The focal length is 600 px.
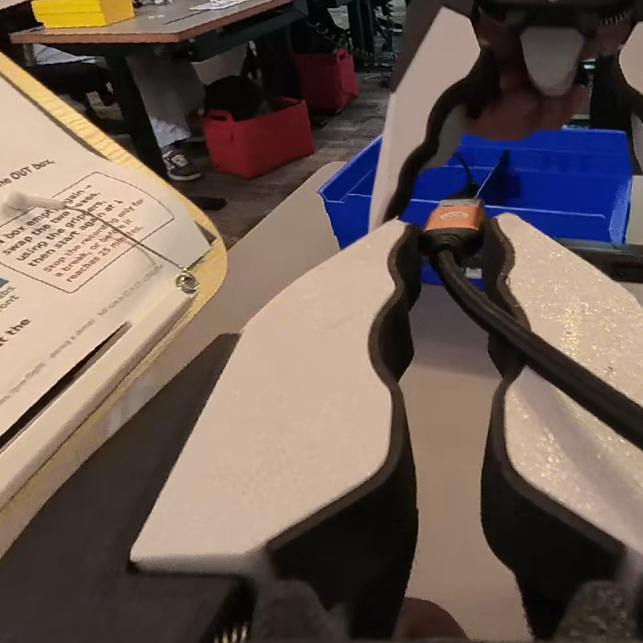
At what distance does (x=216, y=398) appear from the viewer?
0.09 metres

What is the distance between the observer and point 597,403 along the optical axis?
73 mm

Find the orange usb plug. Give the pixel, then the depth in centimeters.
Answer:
(454,223), 13.1 centimeters

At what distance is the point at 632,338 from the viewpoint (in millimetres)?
84

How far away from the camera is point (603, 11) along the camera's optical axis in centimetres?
20.7

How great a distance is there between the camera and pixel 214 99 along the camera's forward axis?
2.91 m

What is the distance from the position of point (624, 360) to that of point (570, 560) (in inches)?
1.23

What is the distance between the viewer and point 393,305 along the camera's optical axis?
99mm

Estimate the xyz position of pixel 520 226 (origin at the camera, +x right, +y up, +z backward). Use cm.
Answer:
(4.0, 1.9, -11.3)

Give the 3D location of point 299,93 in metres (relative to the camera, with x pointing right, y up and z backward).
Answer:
(-0.093, 1.361, -3.557)

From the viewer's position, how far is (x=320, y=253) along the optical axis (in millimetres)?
706

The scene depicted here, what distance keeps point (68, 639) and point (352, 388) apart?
1.56 inches

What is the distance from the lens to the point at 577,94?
283mm
